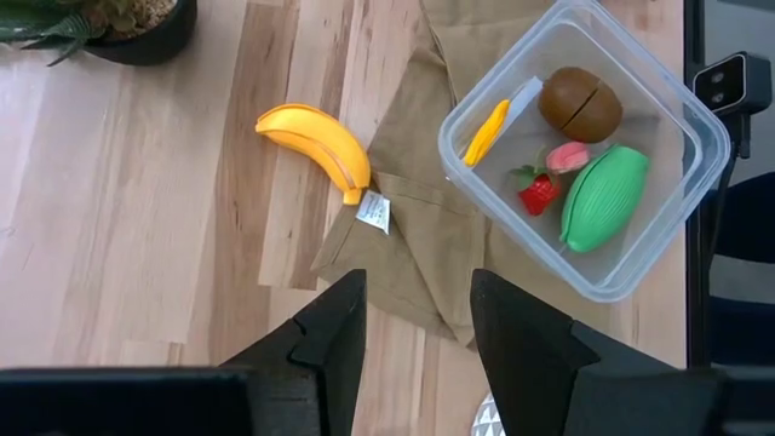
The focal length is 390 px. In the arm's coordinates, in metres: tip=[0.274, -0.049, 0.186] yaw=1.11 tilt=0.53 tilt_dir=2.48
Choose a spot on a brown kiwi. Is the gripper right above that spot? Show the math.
Brown kiwi: at (579, 102)
Spot straight below the gripper: (374, 289)
Error right in the image ≈ 0.154 m
Error up in the image ≈ 0.141 m
Image right, in the arm's axes = (cos(yaw), sin(yaw)) = (cos(1.11), sin(1.11)) = (0.445, 0.896)
Image up, in the arm's axes = (-sin(yaw), cos(yaw)) = (-0.896, 0.445)
Move = error right × image right + error up × image up = 0.154 × (0.445, 0.896) + 0.141 × (-0.896, 0.445) = (-0.058, 0.201) m
New position = tip + move = (0.274, -0.049) + (-0.058, 0.201) = (0.216, 0.152) m
Distance to move = √((-0.058)² + 0.201²) = 0.209 m
Lined up (within 0.02 m)? 0.209 ≥ 0.02, so no
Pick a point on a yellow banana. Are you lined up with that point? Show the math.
Yellow banana: at (322, 144)
Spot straight below the gripper: (374, 289)
Error right in the image ≈ -0.041 m
Error up in the image ≈ 0.105 m
Image right, in the arm's axes = (cos(yaw), sin(yaw)) = (cos(1.11), sin(1.11)) = (0.445, 0.896)
Image up, in the arm's axes = (-sin(yaw), cos(yaw)) = (-0.896, 0.445)
Move = error right × image right + error up × image up = -0.041 × (0.445, 0.896) + 0.105 × (-0.896, 0.445) = (-0.112, 0.010) m
New position = tip + move = (0.274, -0.049) + (-0.112, 0.010) = (0.162, -0.039) m
Distance to move = √((-0.112)² + 0.010²) = 0.112 m
Lined up (within 0.02 m)? 0.112 ≥ 0.02, so no
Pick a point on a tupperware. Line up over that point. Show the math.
Tupperware: at (700, 182)
Spot straight below the gripper: (374, 289)
Error right in the image ≈ 0.233 m
Error up in the image ≈ 0.075 m
Image right, in the arm's axes = (cos(yaw), sin(yaw)) = (cos(1.11), sin(1.11)) = (0.445, 0.896)
Image up, in the arm's axes = (-sin(yaw), cos(yaw)) = (-0.896, 0.445)
Move = error right × image right + error up × image up = 0.233 × (0.445, 0.896) + 0.075 × (-0.896, 0.445) = (0.036, 0.242) m
New position = tip + move = (0.274, -0.049) + (0.036, 0.242) = (0.310, 0.193) m
Distance to move = √(0.036² + 0.242²) = 0.245 m
Lined up before the move (within 0.02 m)? 0.245 ≥ 0.02, so no
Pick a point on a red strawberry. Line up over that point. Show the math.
Red strawberry: at (538, 193)
Spot straight below the gripper: (374, 289)
Error right in the image ≈ 0.126 m
Error up in the image ≈ 0.074 m
Image right, in the arm's axes = (cos(yaw), sin(yaw)) = (cos(1.11), sin(1.11)) = (0.445, 0.896)
Image up, in the arm's axes = (-sin(yaw), cos(yaw)) = (-0.896, 0.445)
Move = error right × image right + error up × image up = 0.126 × (0.445, 0.896) + 0.074 × (-0.896, 0.445) = (-0.010, 0.146) m
New position = tip + move = (0.274, -0.049) + (-0.010, 0.146) = (0.264, 0.097) m
Distance to move = √((-0.010)² + 0.146²) = 0.146 m
Lined up before the move (within 0.02 m)? 0.146 ≥ 0.02, so no
